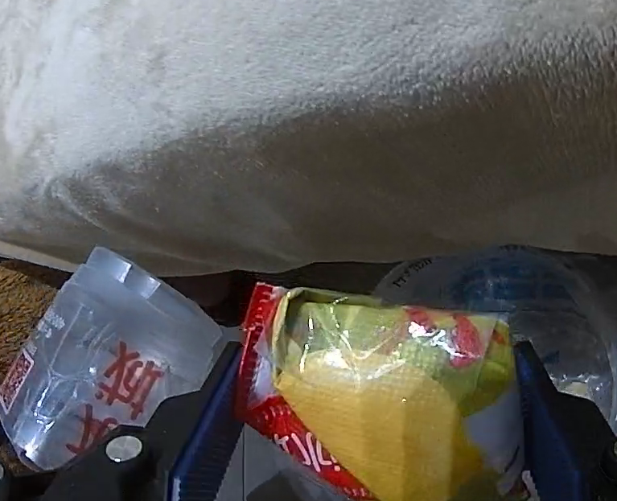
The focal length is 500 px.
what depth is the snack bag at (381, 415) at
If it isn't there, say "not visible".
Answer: 9.0 centimetres
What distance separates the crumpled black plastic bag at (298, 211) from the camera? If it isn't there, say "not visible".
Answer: not visible
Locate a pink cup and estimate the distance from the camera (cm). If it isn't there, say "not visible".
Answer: not visible
